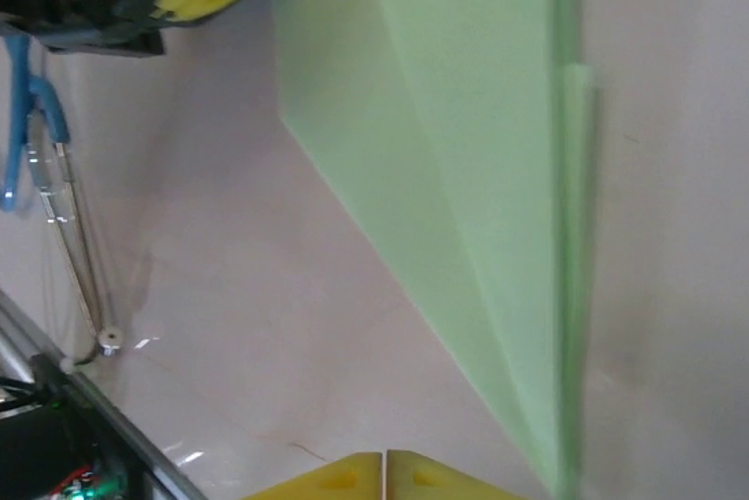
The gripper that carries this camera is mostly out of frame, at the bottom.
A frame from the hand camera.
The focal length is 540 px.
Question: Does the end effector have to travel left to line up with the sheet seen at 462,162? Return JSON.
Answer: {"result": false}

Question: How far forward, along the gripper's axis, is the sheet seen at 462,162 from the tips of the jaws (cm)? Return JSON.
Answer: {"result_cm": 5.7}

